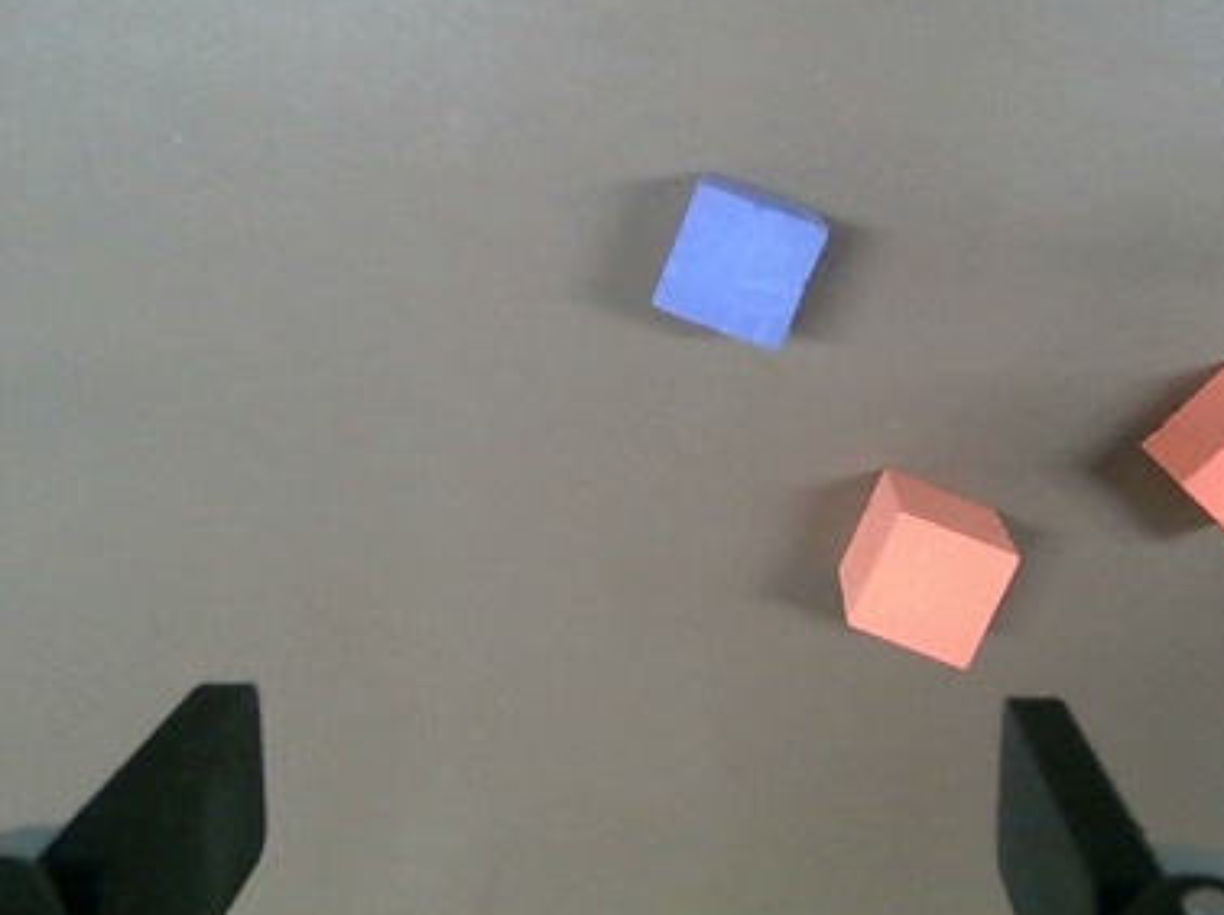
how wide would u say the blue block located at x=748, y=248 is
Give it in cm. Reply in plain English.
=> Something like 5.9 centimeters.
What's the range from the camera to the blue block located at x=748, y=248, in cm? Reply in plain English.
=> 54.3 centimeters.
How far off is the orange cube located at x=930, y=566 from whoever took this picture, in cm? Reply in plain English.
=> Approximately 56.5 centimeters.
